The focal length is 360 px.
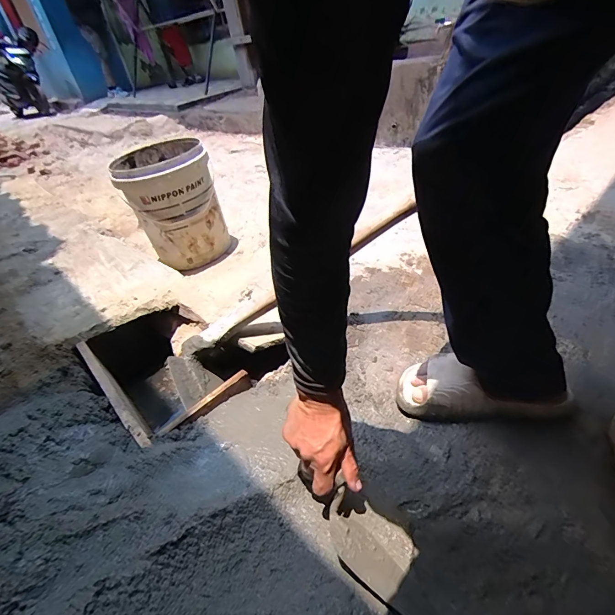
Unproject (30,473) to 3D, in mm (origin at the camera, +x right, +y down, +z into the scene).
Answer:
(-427, 257, 562)

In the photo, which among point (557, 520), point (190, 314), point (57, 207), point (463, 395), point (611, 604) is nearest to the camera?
point (611, 604)

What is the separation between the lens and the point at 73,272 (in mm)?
1169

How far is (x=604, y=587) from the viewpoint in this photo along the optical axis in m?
0.43

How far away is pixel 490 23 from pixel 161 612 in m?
0.75

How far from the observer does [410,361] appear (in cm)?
75.5

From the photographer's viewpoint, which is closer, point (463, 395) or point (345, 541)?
point (345, 541)

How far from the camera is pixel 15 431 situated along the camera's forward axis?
0.62 metres

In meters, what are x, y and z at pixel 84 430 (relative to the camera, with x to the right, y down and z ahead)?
(-0.388, 0.213, 0.632)

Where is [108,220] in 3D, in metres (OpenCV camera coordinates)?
(-1.022, -0.450, 1.871)

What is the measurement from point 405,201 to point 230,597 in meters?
0.67

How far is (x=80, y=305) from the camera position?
94.8 cm

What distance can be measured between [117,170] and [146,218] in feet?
0.56

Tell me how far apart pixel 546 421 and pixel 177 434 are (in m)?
0.64

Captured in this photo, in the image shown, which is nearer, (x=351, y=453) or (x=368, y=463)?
(x=351, y=453)

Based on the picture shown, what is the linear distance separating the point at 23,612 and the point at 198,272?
98.8 centimetres

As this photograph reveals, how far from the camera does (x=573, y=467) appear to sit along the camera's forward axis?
56.2cm

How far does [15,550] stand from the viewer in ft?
1.47

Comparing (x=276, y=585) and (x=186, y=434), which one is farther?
(x=186, y=434)

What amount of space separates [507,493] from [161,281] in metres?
0.95

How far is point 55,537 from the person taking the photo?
0.47 metres

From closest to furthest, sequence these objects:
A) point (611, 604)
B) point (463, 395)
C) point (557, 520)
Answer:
point (611, 604)
point (557, 520)
point (463, 395)

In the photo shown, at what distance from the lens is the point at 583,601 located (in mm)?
429
